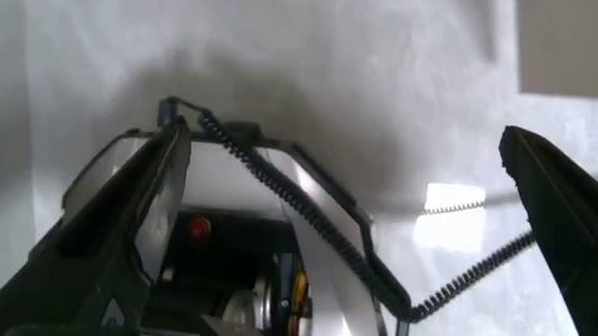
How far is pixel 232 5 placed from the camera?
0.723 meters

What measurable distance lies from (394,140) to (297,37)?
250mm

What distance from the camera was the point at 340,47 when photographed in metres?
0.703

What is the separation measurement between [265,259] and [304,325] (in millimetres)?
105

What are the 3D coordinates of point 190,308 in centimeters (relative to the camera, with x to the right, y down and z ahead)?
(-11.7, 15.3, 46.2)

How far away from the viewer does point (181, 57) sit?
2.477ft

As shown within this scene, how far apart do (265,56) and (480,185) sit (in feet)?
1.468

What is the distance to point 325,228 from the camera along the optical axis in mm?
511

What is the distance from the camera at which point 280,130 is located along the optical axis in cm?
74.9

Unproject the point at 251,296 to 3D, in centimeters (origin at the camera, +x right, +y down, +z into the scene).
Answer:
(-5.7, 15.3, 50.6)

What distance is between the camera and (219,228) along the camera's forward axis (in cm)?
54.9

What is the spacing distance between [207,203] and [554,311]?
0.667 meters

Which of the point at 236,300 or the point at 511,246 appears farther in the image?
the point at 511,246

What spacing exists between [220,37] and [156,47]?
0.125 metres

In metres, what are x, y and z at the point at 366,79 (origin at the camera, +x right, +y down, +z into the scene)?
(0.119, -0.155, 0.707)

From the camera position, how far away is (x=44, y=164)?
2.765 feet

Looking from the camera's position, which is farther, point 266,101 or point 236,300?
point 266,101

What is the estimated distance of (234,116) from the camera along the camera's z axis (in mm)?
754

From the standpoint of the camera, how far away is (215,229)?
55.0 centimetres

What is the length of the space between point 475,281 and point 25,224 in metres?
0.888

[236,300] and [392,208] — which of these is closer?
[236,300]
